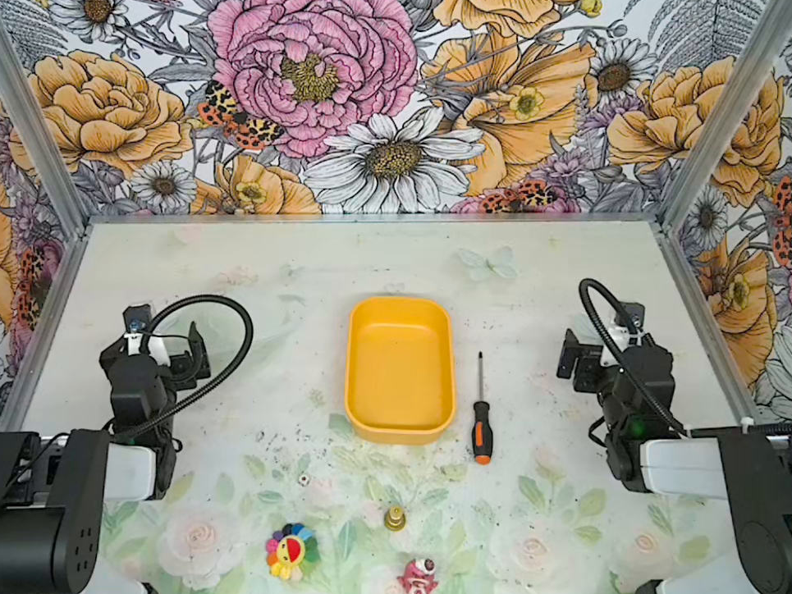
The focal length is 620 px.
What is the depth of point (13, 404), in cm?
103.2
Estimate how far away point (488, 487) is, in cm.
89.8
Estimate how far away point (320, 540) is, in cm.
84.5
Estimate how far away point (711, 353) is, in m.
1.06
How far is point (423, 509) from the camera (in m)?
0.87
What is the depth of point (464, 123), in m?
1.12
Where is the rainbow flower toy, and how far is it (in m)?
(292, 550), 0.823 m
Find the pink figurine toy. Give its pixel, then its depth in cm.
(418, 582), 77.4 cm
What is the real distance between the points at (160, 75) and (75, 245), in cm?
42.5
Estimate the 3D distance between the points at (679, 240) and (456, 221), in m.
0.45
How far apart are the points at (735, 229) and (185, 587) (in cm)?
104.4
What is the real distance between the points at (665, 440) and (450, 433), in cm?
32.5
